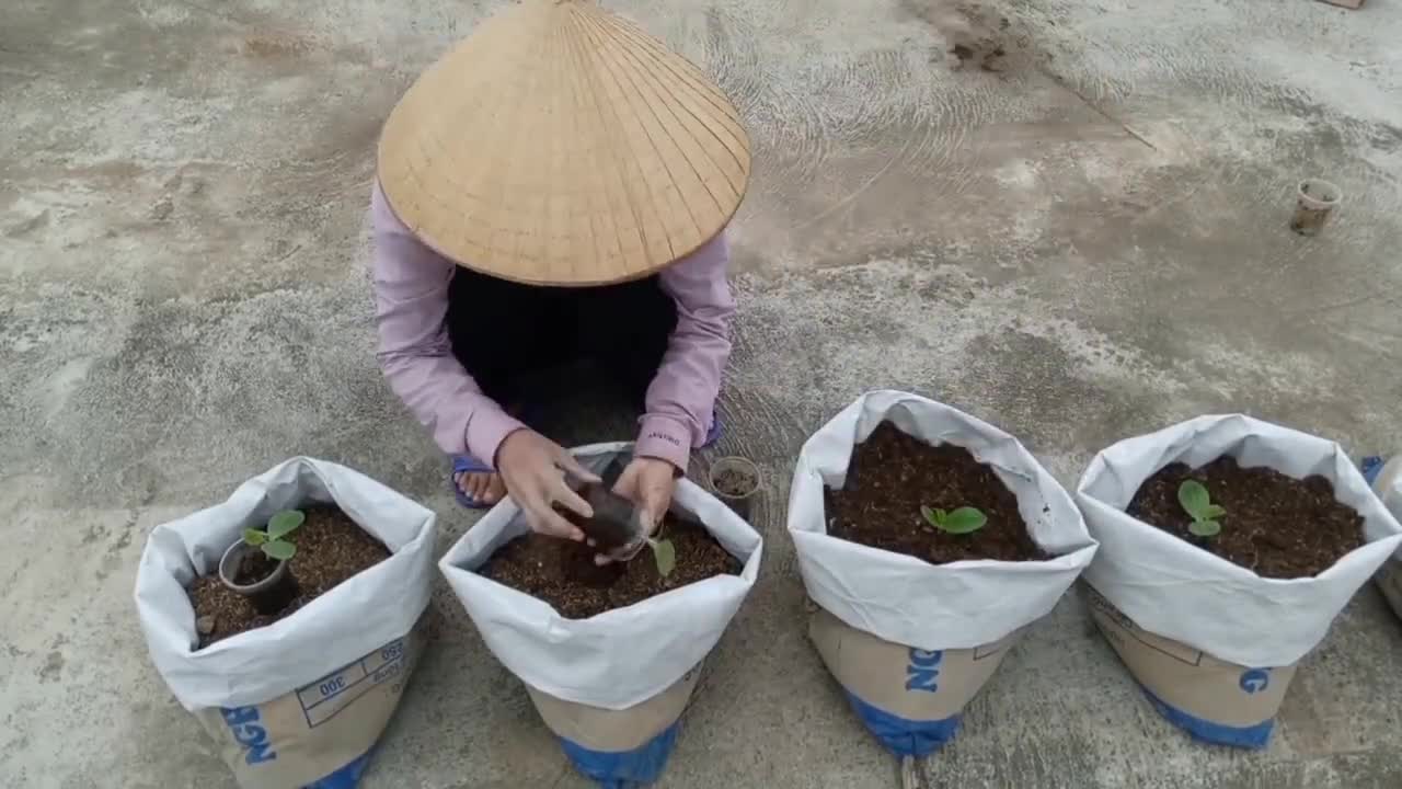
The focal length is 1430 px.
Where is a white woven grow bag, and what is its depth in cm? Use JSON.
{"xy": [915, 599], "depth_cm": 158.5}
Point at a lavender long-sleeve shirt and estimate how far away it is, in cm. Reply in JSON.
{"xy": [485, 418], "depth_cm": 167.9}
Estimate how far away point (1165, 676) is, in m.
1.722
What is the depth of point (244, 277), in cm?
234.1
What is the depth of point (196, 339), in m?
2.225
